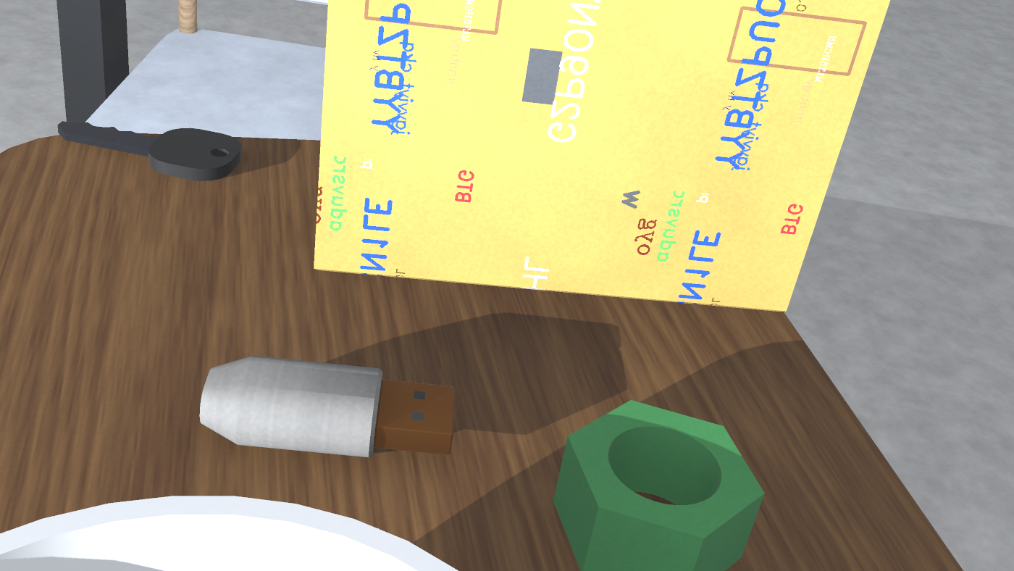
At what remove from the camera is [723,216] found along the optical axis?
0.21 meters

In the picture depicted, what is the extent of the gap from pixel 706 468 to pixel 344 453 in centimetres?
5.5

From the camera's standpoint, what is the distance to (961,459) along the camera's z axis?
1.85 metres

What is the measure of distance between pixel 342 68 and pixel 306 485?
0.07 meters

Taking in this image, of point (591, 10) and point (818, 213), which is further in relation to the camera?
point (818, 213)

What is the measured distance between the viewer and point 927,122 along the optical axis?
3.13 meters

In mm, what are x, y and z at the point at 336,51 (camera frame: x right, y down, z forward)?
(-30, -41, 192)

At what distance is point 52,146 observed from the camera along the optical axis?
24.4cm

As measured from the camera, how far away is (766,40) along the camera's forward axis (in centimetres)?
19.5

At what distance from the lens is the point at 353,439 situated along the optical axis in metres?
0.17

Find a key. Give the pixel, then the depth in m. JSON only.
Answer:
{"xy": [166, 149], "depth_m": 0.244}

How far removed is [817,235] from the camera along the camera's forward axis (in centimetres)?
245.7

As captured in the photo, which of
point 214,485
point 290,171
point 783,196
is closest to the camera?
point 214,485

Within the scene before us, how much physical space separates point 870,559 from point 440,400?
71mm

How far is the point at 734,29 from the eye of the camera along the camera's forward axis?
0.635ft

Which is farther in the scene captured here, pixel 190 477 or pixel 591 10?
pixel 591 10

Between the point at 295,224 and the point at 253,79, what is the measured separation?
1.46 metres

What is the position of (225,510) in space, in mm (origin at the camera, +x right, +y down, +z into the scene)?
(-33, 26, 129)
